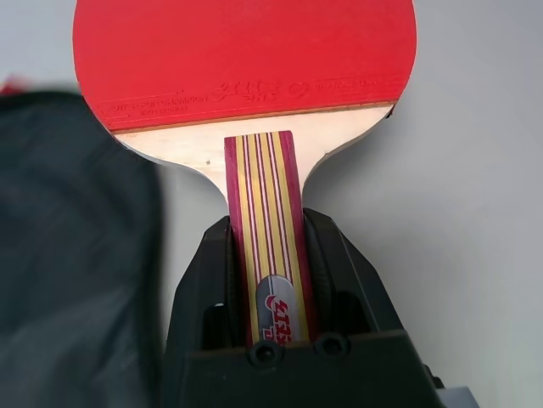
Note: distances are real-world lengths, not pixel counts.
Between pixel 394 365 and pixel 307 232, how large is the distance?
6.1cm

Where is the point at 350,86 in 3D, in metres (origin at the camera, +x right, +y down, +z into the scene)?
(0.034, -0.047, 0.134)

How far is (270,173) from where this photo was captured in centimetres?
12.3

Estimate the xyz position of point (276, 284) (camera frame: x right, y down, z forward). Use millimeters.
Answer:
(3, 26, 110)

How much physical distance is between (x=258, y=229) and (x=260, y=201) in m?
0.01

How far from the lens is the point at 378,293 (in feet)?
0.28

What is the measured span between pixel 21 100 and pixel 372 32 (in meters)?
0.24

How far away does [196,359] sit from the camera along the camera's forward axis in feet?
0.21

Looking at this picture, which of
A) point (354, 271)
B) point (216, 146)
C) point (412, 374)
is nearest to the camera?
point (412, 374)

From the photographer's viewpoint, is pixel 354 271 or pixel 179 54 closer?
pixel 354 271

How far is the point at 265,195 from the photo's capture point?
0.12 meters

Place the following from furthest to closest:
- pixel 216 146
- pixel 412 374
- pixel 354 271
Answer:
pixel 216 146, pixel 354 271, pixel 412 374

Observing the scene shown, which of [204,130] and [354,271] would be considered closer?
[354,271]

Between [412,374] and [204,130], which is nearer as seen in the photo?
[412,374]

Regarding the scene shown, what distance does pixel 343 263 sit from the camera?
9.5 centimetres

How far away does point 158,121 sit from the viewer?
131mm

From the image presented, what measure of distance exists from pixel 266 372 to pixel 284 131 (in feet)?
0.29

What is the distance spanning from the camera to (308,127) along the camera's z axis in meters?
0.13

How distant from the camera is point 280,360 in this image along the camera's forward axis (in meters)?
0.06

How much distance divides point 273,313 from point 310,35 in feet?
0.35

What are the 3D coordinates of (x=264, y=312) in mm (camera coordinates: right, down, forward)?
(-1, 34, 106)

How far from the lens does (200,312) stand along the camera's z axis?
80mm
